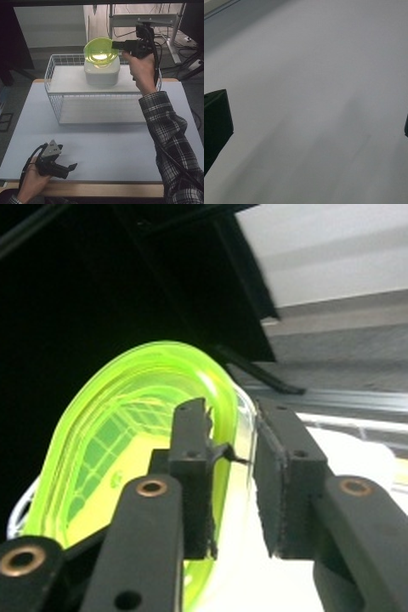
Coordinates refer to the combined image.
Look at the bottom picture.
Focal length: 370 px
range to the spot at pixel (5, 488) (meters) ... 1.1
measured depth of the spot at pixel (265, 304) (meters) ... 1.9
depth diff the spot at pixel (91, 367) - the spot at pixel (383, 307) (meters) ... -0.4
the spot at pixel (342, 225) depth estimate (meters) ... 1.4
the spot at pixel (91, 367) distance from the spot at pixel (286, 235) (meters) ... 1.0
